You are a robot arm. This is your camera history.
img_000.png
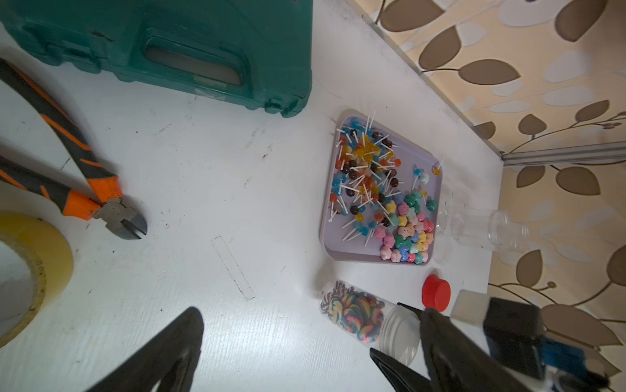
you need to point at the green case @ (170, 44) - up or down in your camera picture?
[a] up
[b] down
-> a
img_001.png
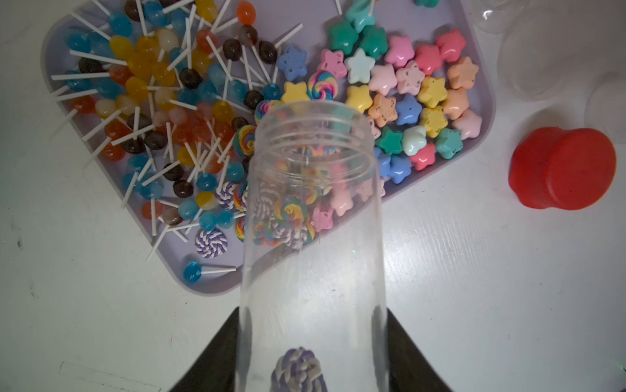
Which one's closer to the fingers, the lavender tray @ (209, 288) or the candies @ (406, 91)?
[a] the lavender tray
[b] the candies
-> a
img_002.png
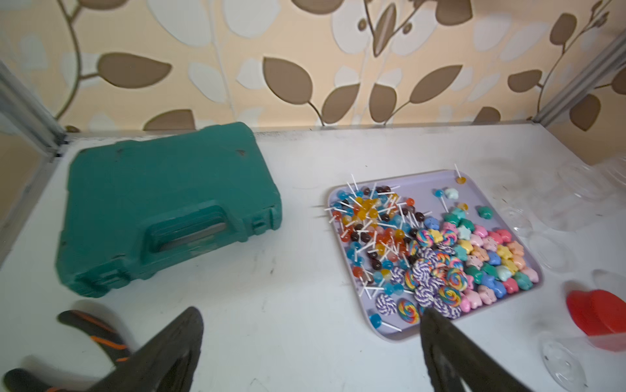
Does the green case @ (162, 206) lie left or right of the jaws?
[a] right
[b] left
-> b
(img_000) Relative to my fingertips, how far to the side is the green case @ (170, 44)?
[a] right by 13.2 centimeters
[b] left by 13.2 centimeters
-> b
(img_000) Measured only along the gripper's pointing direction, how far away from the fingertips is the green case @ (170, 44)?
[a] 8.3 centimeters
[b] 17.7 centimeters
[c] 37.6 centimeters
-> b
